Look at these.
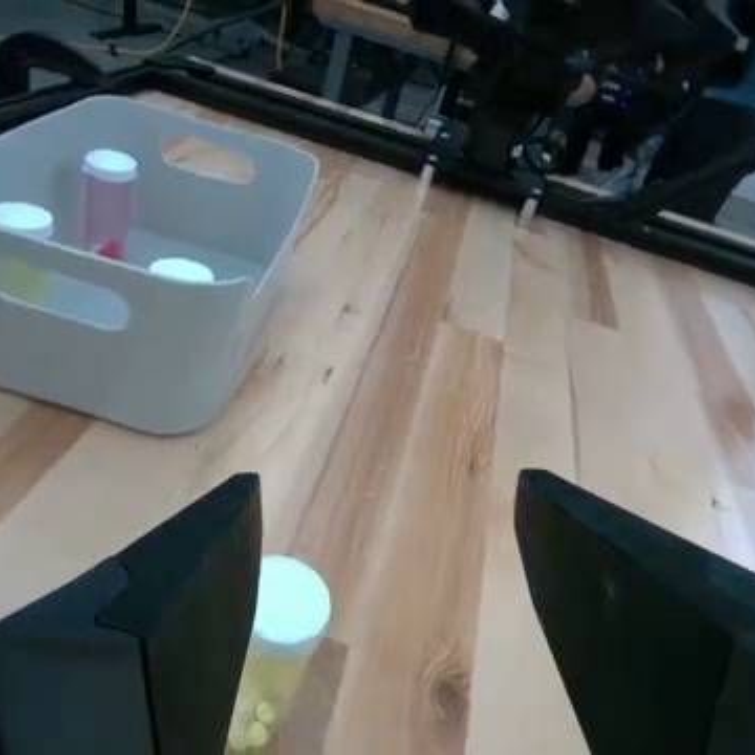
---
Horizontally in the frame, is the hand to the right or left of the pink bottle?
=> right
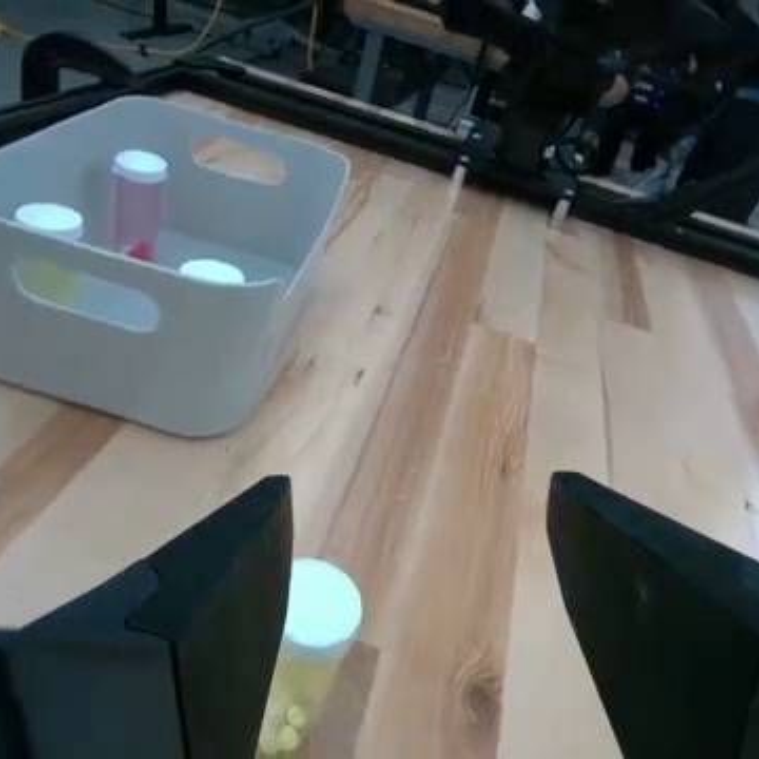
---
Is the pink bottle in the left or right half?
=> left
